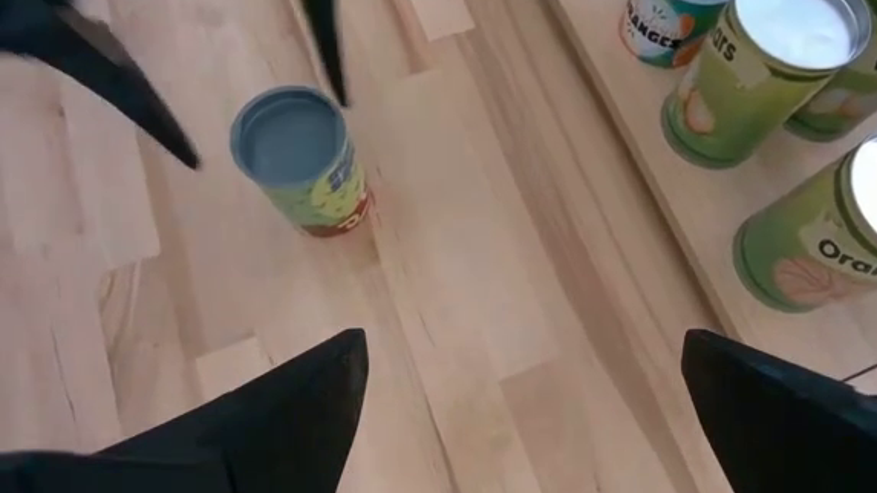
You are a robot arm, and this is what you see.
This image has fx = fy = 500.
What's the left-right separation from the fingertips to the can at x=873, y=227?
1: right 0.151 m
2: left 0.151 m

1

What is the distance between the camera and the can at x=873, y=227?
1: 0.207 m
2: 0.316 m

1

